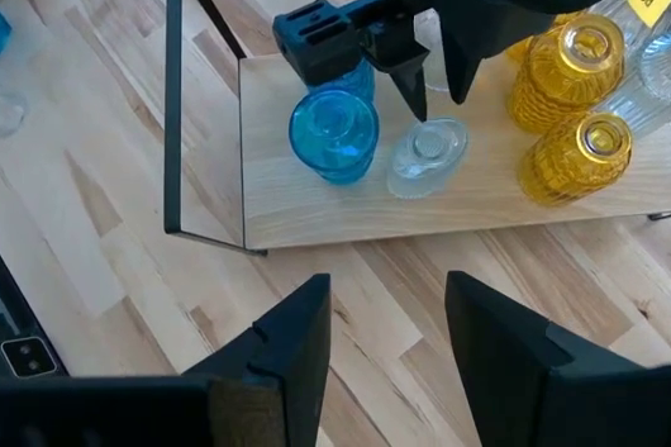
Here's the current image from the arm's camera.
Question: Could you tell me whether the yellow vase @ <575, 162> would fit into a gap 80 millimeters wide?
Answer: Yes.

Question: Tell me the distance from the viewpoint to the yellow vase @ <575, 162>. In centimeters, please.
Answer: Somewhere near 29.1 centimeters.

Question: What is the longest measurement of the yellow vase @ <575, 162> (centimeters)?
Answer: Around 9.6 centimeters, longest side.

